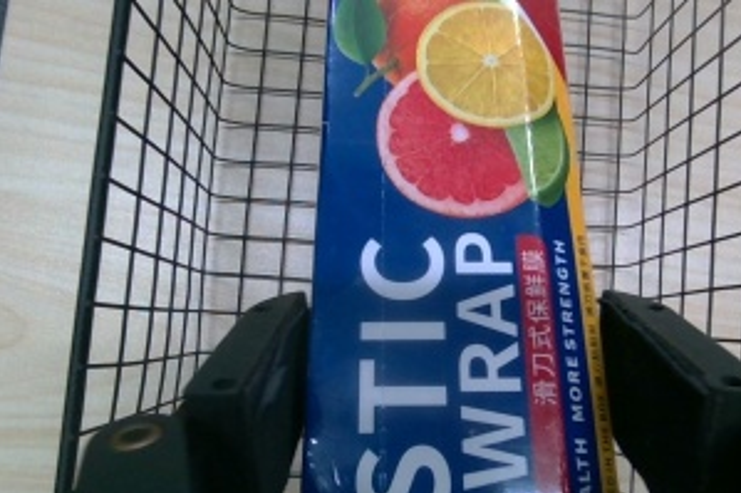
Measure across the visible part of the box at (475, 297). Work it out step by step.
True size ≈ 4.3 cm
Opposite edges: (313, 297), (593, 297)
Size in the image = 593 − 313 = 280 px
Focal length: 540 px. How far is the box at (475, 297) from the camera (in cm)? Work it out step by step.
Depth = focal length × true size / size in the image = 540 × 4.3 / 280 = 8.3 cm
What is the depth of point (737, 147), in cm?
19.9
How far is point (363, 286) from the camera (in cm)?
8.1
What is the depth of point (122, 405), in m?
0.177
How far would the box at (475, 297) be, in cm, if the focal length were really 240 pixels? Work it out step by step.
Depth = focal length × true size / size in the image = 240 × 4.3 / 280 = 3.7 cm
